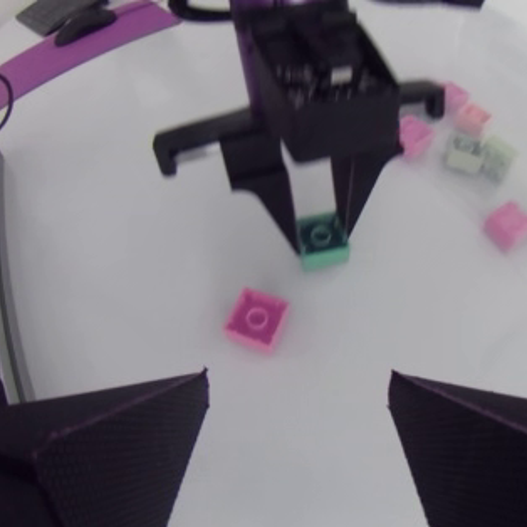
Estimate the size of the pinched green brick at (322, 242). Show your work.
Physical size ≈ 3.5 cm
Opposite edges: (317, 215), (328, 266)
Size in the image = √((328 − 317)² + (266 − 215)²) = 52 px
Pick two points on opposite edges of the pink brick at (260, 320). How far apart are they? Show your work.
Physical size ≈ 3.1 cm
Opposite edges: (234, 311), (280, 328)
Size in the image = √((280 − 234)² + (328 − 311)²) = 49 px
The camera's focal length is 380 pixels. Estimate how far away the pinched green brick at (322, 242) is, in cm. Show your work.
Depth = focal length × physical size ÷ size in the image = 380 × 3.5 ÷ 52 = 25.6 cm
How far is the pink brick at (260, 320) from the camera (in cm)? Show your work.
Depth = focal length × physical size ÷ size in the image = 380 × 3.1 ÷ 49 = 24.0 cm
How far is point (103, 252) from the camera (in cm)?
27.9
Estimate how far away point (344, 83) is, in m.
0.125
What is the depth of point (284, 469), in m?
0.208
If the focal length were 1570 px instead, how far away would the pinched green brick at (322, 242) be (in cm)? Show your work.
Depth = focal length × physical size ÷ size in the image = 1570 × 3.5 ÷ 52 = 105.7 cm
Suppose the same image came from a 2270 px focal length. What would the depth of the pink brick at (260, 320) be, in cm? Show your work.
Depth = focal length × physical size ÷ size in the image = 2270 × 3.1 ÷ 49 = 143.6 cm
